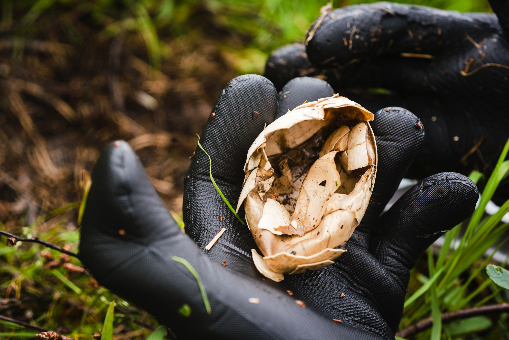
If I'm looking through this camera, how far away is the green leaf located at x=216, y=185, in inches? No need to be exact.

Approx. 5 in.

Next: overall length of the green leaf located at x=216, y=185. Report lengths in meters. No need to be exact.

Approx. 0.04 m.

